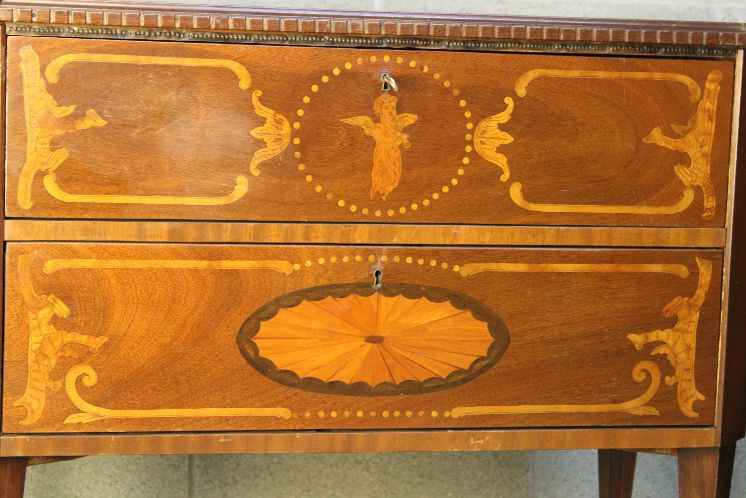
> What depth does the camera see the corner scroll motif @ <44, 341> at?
Relative to the camera, the corner scroll motif @ <44, 341> sits at a depth of 978 millimetres.
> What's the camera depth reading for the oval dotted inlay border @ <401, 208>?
In camera coordinates, the oval dotted inlay border @ <401, 208> has a depth of 1006 millimetres.
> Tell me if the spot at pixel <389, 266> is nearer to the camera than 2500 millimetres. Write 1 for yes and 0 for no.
1
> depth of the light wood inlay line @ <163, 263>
The distance from the camera to the light wood inlay line @ <163, 263> is 985 millimetres.
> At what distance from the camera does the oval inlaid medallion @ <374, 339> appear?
The distance between the lens and the oval inlaid medallion @ <374, 339> is 1011 millimetres.
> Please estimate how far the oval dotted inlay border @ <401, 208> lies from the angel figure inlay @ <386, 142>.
Straight-line distance, the oval dotted inlay border @ <401, 208> to the angel figure inlay @ <386, 142>: 75 millimetres.
